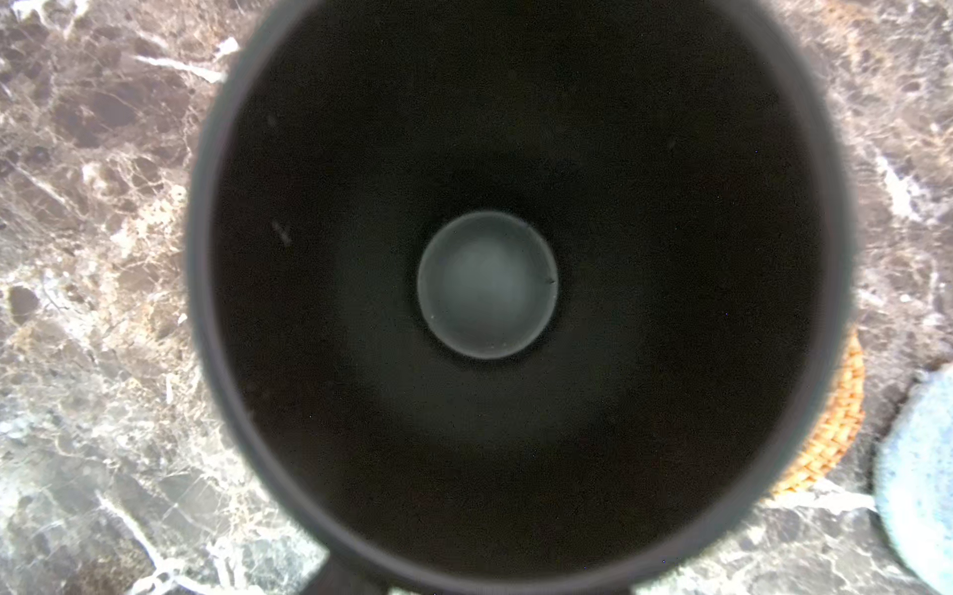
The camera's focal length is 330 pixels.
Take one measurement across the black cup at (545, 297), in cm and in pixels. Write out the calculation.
Actual size ≈ 8.5 cm
Edge pixels: (190, 297), (848, 297)
Size in pixels = 848 - 190 = 658 px
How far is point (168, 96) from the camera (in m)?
0.160
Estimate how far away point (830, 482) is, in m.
0.144
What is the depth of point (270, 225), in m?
0.059
